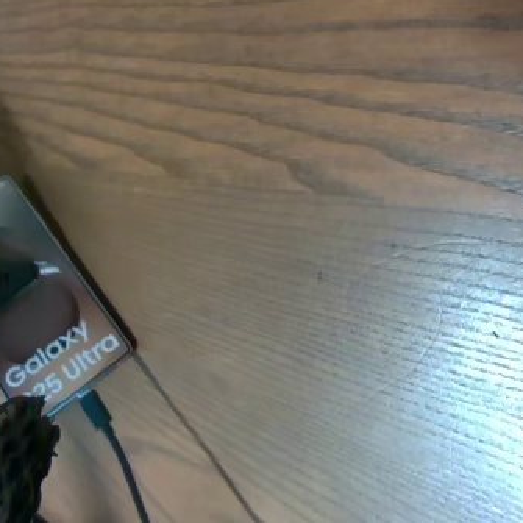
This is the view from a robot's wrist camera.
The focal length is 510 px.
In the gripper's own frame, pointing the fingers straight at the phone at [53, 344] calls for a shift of 5.7 inches to the left and 4.8 inches down.
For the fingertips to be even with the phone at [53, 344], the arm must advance 7.5 inches.
